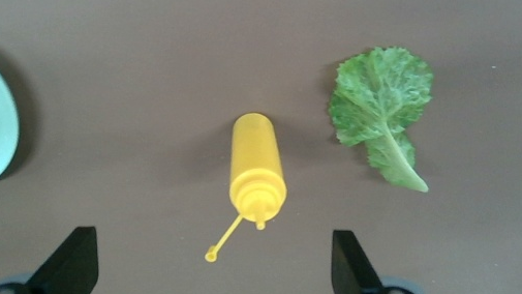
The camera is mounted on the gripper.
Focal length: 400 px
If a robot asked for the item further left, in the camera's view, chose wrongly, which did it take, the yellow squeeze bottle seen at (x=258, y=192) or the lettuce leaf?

the lettuce leaf

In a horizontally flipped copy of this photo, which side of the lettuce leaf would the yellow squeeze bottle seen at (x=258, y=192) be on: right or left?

right

